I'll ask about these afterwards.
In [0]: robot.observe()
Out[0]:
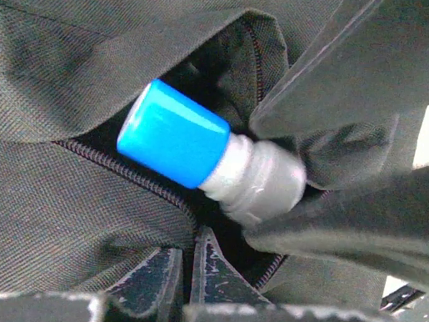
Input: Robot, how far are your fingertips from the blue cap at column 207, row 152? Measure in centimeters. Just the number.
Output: 4.2
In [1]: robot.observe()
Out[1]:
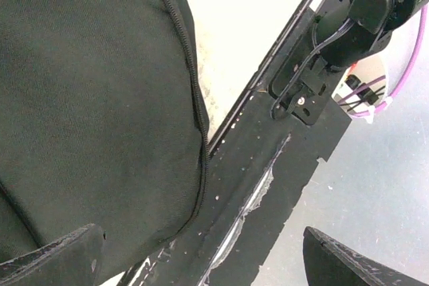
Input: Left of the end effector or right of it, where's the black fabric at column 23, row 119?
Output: left
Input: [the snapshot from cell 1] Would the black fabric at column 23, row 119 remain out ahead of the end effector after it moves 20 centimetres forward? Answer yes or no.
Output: No
